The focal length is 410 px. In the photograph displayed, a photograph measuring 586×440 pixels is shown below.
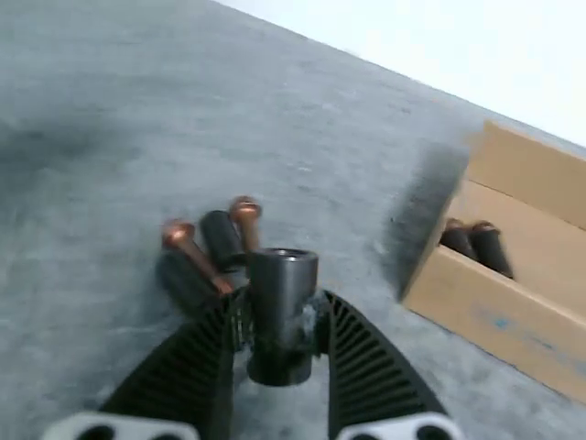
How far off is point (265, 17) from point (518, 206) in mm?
341

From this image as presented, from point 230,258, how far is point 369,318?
82mm

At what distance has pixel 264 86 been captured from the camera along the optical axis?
0.374 meters

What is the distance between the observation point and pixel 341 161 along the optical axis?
317mm

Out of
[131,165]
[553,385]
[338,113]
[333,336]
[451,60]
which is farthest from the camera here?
[451,60]

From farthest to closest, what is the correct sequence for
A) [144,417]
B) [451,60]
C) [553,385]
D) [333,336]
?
[451,60]
[553,385]
[333,336]
[144,417]

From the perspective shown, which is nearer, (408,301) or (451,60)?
(408,301)

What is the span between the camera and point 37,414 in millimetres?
167

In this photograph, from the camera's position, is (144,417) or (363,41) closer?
(144,417)

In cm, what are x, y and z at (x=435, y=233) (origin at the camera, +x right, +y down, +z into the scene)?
(7.5, 0.7, 23.8)

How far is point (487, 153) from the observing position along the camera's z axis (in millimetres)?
306

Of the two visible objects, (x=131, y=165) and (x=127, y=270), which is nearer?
(x=127, y=270)

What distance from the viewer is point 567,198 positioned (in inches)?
11.75

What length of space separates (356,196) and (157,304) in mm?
151

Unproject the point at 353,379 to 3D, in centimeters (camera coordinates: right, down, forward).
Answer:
(1.1, 3.4, 8.9)

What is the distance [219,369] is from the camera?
0.090 metres

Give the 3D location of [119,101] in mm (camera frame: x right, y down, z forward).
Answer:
(-143, -92, 322)

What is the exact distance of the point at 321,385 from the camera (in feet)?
0.639

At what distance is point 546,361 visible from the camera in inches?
8.06

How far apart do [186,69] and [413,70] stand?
0.227 meters

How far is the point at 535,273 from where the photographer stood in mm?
268

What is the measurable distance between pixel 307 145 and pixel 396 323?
6.25 inches

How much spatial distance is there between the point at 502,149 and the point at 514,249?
7.3 centimetres
